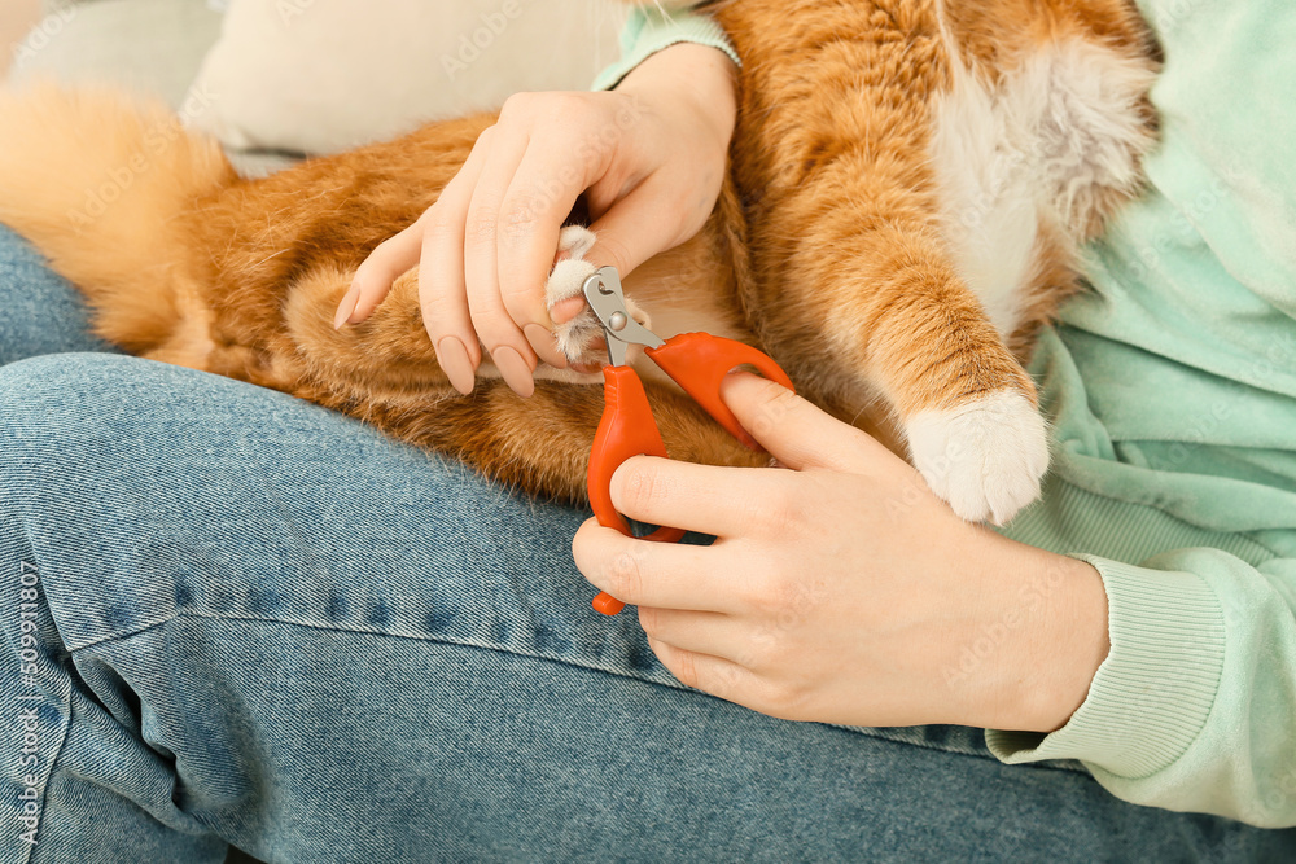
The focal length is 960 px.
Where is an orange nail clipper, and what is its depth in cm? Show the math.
Location: (633, 399)
Opposite edges: (601, 612), (671, 337)
Apparent span = sqrt((671 - 601)^2 + (612 - 337)^2) = 284 px
Physical span: about 8.9 cm
Depth = focal length * physical span / apparent span = 960 * 8.9 / 284 = 30.1 cm
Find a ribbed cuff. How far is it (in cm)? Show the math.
Location: (1139, 678)
Opposite edges: (1082, 761), (1204, 582)
Apparent span = sqrt((1204 - 1082)^2 + (761 - 582)^2) = 217 px
Physical span: about 6.8 cm
Depth = focal length * physical span / apparent span = 960 * 6.8 / 217 = 30.1 cm
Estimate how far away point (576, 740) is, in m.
0.309
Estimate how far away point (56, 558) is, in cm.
27.8
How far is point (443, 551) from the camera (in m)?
0.315
